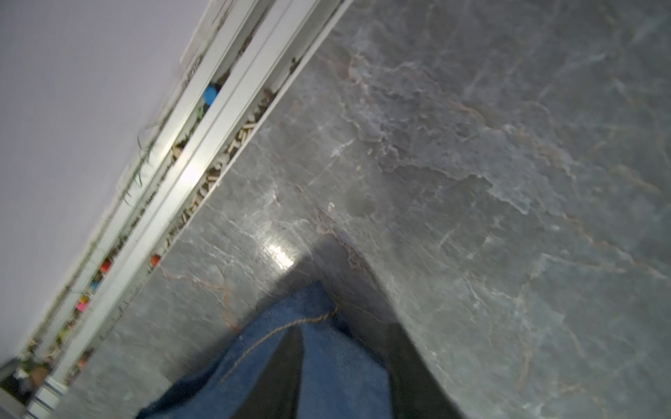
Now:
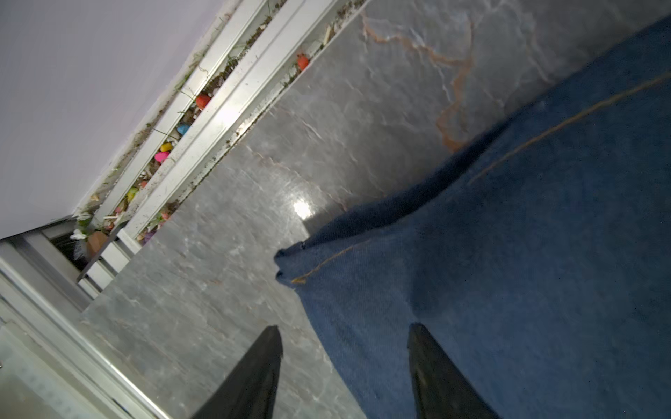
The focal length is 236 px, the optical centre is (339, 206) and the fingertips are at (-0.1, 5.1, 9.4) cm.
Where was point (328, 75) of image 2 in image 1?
[151, 295]
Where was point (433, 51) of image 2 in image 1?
[206, 283]
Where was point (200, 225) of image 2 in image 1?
[97, 382]
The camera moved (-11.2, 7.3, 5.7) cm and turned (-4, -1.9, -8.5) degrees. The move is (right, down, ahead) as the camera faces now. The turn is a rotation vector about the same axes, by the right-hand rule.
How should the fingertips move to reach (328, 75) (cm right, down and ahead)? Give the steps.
In image 1: (151, 295)
Lens distortion: small, but non-square pixels can throw off triangulation
Depth by eye ≈ 9.5 cm
Right of the camera ≈ -0.4 cm
Down from the camera ≈ -4.9 cm
From the fingertips = (right, down, depth) - fingertips = (-0.4, -4.9, 9.5) - (-0.1, 5.1, 9.4) = (-0.3, -10.0, 0.1) cm
Between the fingers? no
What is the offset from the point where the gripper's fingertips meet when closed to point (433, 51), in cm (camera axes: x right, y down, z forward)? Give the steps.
In image 1: (206, 283)
Lens distortion: small
With the camera's turn undone = (206, 283) rotated by (4, 1.9, 8.5) degrees = (210, 245)
Disparity in x = 210 - 433 = -223 px
Pixels from centre = 210 - 339 = -129 px
Depth = (focal length · move right - pixels from centre · move ahead) / disparity = (236 · (-11.2) - (-129) · 5.7) / (-223) = (-2643.2 - (-735.3)) / (-223) = -1907.9 / (-223) = 8.6 cm
Right of the camera ≈ 3.4 cm
Down from the camera ≈ -5.3 cm
From the fingertips = (right, down, depth) - fingertips = (3.4, -5.3, 8.6) - (-0.1, 5.1, 9.4) = (3.5, -10.4, -0.8) cm
Between the fingers? no
